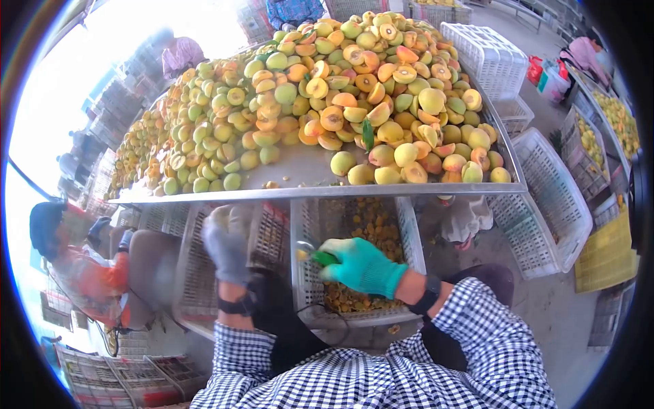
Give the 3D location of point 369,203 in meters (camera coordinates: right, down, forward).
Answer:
(0.181, 0.011, 0.873)

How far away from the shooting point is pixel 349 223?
0.864 m

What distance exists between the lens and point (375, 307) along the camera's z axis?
0.688 meters

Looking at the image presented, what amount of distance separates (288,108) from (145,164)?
36.80 inches

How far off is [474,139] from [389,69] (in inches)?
11.30

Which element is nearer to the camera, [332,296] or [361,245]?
[361,245]

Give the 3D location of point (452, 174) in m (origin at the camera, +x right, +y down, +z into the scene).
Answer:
(0.280, -0.059, 0.401)

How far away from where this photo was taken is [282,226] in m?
0.822

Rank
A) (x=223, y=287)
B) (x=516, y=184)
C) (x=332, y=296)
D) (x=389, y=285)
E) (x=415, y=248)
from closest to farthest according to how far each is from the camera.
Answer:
(x=389, y=285) → (x=223, y=287) → (x=516, y=184) → (x=415, y=248) → (x=332, y=296)

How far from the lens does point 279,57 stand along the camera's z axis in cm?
49.8

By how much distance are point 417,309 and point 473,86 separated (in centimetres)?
66.7

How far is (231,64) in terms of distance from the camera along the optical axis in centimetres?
62.1

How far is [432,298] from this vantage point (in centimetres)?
23.2

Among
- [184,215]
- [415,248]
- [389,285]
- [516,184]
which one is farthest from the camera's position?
[184,215]

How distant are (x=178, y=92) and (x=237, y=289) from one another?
3.116 feet

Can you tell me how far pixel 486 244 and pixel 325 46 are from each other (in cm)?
95.1

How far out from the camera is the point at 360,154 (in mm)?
524

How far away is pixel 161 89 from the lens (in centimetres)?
259.5

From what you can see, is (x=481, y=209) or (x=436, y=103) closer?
(x=436, y=103)

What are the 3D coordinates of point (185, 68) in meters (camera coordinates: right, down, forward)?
(-1.212, -1.143, 1.229)

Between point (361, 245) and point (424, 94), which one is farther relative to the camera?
point (424, 94)

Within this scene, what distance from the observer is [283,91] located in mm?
510

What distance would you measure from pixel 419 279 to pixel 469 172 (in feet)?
0.873
